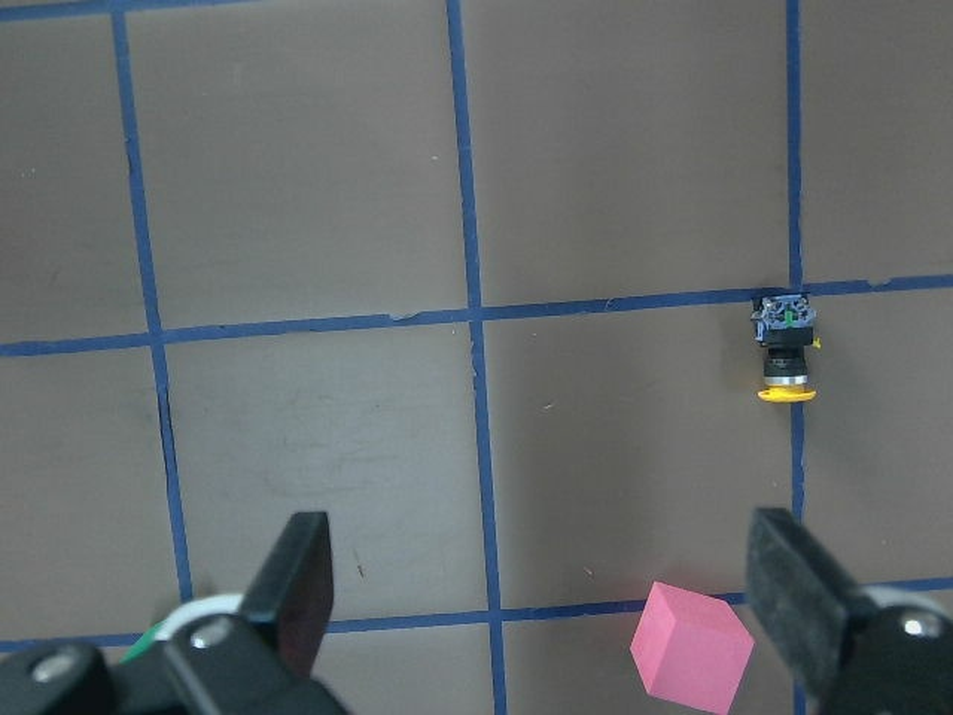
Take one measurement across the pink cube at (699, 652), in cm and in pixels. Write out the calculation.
Physical size ≈ 7.9 cm
Opposite edges: (638, 630), (743, 668)
Size in pixels = √((743 − 638)² + (668 − 630)²) = 112 px
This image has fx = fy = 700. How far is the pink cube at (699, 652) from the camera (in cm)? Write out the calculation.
Depth = focal length × physical size ÷ size in pixels = 700 × 7.9 ÷ 112 = 49.4 cm
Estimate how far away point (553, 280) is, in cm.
51.3
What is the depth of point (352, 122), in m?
0.498
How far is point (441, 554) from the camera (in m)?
0.540
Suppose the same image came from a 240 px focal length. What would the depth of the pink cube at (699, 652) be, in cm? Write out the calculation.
Depth = focal length × physical size ÷ size in pixels = 240 × 7.9 ÷ 112 = 16.9 cm
